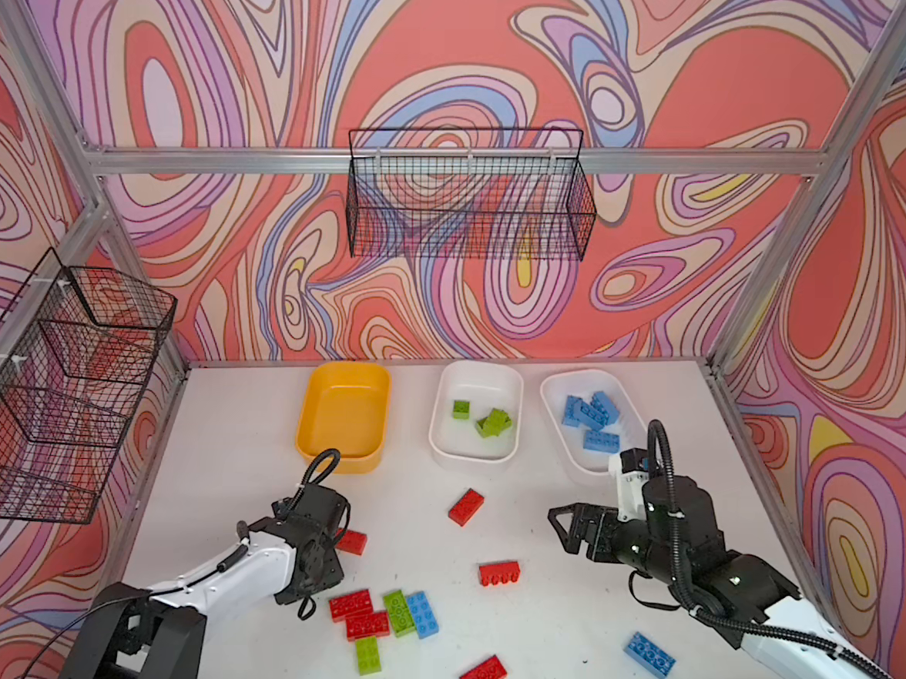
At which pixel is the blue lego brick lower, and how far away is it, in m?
(597, 416), 1.116 m
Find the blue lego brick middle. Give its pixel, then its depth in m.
(598, 442), 1.085 m
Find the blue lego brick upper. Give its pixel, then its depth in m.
(575, 411), 1.114 m
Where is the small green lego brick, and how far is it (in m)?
(498, 421), 1.089 m
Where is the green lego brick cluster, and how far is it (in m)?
(401, 617), 0.862 m
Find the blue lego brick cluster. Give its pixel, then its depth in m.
(421, 606), 0.875 m
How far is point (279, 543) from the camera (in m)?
0.628
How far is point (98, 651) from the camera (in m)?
0.445
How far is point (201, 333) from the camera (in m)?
1.222
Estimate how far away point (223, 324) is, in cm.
120.7
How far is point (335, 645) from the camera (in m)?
0.852
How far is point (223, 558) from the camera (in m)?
0.563
